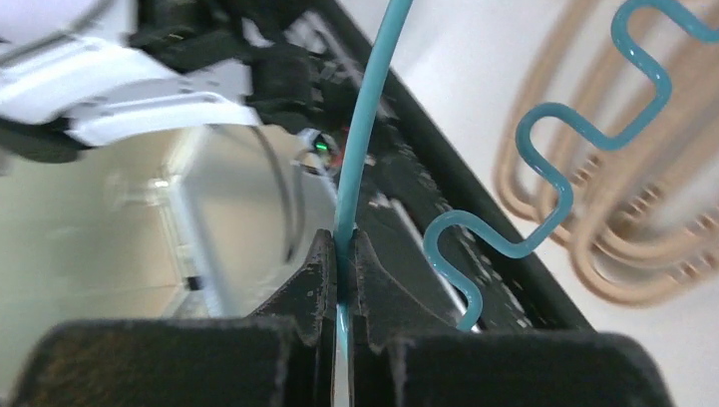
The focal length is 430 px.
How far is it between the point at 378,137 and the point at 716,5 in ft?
1.05

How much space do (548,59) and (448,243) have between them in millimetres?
200

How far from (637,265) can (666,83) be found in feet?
0.45

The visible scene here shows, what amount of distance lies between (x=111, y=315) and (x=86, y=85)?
1605 mm

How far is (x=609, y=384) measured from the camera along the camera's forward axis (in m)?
0.03

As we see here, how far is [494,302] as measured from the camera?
1.365 ft

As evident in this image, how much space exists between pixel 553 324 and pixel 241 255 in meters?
0.50

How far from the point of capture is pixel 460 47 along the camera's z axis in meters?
0.45

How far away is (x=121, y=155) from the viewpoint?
958 mm

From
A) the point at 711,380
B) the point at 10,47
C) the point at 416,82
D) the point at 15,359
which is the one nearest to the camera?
the point at 711,380

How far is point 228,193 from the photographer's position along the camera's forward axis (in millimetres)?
761

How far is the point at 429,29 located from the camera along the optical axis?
1.579 feet

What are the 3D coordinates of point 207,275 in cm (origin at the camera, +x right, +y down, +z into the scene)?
(-28.0, 13.3, 79.0)

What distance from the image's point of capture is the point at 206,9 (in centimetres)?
30.4

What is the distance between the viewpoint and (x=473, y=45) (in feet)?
1.45

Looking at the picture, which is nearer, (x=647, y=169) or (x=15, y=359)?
(x=647, y=169)

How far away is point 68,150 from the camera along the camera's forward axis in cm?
44.0

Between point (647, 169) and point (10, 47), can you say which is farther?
point (10, 47)

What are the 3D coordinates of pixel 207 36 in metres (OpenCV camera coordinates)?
(-0.112, -0.124, 0.310)

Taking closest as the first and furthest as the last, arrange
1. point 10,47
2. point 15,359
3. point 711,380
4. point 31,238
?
point 711,380
point 10,47
point 31,238
point 15,359

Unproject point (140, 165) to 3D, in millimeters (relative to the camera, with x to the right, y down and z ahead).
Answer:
(-507, -89, 974)

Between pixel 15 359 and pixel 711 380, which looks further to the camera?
pixel 15 359

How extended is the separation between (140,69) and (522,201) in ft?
1.16
